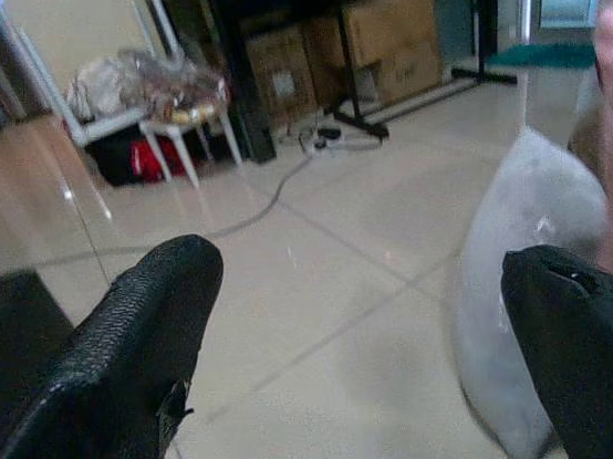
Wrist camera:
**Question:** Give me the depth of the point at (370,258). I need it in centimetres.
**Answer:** 109.7 centimetres

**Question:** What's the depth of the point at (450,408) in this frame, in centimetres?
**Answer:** 72.4 centimetres

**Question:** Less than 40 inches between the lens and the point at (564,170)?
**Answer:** Yes

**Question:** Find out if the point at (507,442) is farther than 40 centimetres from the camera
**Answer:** Yes

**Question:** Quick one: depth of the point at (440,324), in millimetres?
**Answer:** 875 millimetres

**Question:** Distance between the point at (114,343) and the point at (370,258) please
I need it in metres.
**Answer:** 1.051 metres

